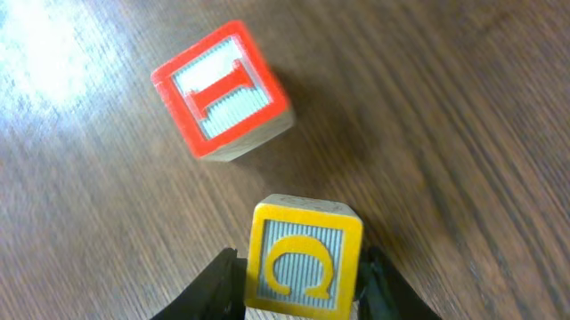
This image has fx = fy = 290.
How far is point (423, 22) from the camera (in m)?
0.107
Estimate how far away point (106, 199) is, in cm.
11.7
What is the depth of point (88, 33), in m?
0.120
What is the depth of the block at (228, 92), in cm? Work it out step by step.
Actual span: about 3.1 cm
Opposite edges: (176, 123), (269, 69)
Span in the image = sqrt((269 - 176)^2 + (123 - 69)^2) = 108 px
Distance from the camera = focal length * actual span / span in the image = 290 * 3.1 / 108 = 8.3 cm
